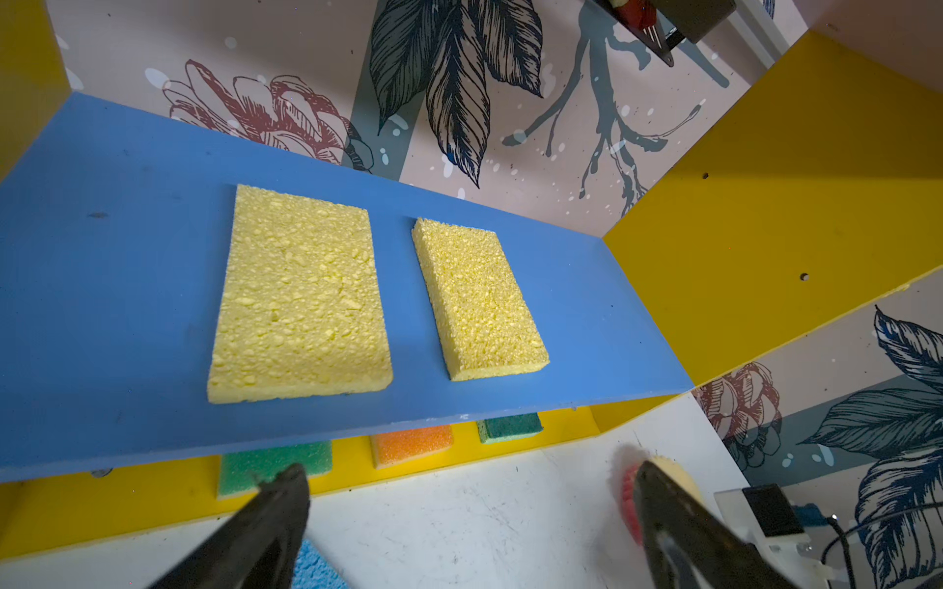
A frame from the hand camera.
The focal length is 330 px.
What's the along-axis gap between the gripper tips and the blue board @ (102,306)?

About 2.5 in

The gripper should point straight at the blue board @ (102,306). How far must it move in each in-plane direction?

Left: 6.1 in, up: 0.7 in

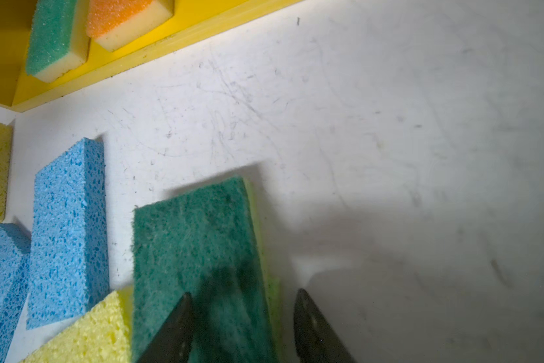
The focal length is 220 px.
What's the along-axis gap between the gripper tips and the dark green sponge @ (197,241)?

About 0.7 in

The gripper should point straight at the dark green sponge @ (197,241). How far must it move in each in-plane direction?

Left: 0.8 in, up: 0.6 in

